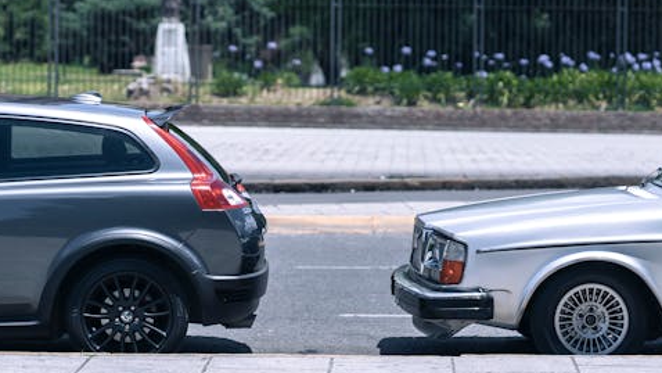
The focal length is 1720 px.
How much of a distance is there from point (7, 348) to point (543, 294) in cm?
317

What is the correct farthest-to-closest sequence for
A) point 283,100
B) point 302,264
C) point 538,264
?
point 283,100 → point 302,264 → point 538,264

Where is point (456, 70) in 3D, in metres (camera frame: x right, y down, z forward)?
(2.60, -2.41, 35.72)

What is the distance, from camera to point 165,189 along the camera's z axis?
9.45 m

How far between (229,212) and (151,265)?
52cm

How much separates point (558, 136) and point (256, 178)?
1100cm

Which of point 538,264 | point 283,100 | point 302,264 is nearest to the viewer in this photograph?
point 538,264

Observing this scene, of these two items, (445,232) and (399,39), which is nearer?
(445,232)

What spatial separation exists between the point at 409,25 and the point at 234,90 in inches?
163

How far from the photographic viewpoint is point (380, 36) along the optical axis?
36121mm

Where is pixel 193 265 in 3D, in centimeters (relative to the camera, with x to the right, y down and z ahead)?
(-75, 43, 939)

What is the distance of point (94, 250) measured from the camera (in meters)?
9.33

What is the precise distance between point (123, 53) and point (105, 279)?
101 ft

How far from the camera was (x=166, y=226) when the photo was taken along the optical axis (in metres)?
9.40

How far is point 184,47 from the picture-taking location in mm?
38010

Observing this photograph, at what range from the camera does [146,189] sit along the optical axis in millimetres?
9443

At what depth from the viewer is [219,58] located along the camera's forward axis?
35.2 meters

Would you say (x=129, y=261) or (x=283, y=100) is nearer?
(x=129, y=261)

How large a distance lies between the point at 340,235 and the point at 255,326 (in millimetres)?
5492

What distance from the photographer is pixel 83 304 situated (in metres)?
9.40

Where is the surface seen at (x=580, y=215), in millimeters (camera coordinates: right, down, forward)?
(1366, 159, 9405)

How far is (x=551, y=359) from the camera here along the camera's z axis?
878 centimetres

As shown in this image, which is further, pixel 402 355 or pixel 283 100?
pixel 283 100
